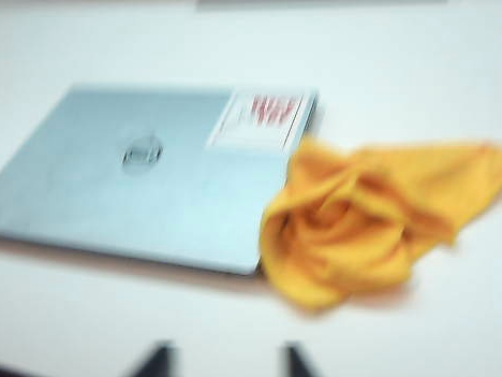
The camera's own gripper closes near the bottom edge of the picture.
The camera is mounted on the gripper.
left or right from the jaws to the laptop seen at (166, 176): left
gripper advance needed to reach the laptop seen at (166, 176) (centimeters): 33.7
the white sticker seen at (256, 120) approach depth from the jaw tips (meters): 0.392
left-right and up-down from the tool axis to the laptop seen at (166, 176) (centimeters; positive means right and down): [-10.5, 17.2]
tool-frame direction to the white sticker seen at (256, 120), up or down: down
